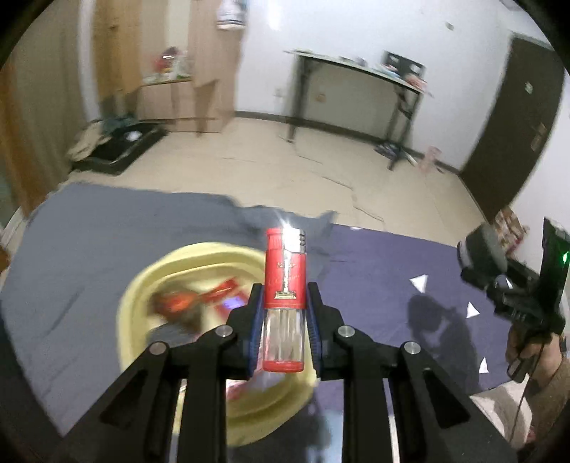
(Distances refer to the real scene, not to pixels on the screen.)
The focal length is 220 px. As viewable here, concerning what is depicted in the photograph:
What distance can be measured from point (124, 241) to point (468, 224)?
2.003 meters

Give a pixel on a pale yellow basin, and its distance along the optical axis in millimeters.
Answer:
[171, 264], 272 millimeters

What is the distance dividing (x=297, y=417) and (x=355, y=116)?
81.08 inches

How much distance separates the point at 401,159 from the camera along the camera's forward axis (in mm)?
1681

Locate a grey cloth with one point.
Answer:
[89,242]

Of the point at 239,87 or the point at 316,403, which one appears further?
the point at 239,87

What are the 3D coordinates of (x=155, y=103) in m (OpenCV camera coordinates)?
(-0.955, -0.986, 1.267)

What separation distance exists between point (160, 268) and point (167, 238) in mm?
93

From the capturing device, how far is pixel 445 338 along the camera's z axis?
11.25 inches

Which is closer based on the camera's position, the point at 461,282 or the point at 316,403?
the point at 316,403

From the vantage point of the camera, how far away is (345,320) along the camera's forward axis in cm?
30.3

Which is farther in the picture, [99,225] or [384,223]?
[384,223]

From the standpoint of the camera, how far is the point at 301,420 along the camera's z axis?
8.08 inches

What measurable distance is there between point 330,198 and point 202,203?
944 millimetres

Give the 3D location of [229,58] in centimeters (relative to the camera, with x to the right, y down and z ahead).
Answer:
(-41.3, -141.1, 133.7)

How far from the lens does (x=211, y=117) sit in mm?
1472

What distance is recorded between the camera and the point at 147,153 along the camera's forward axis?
1.348 m

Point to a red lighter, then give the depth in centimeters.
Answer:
[285,289], 10.5 centimeters

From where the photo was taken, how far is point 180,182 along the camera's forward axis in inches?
46.13

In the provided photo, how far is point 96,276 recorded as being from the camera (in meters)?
0.311
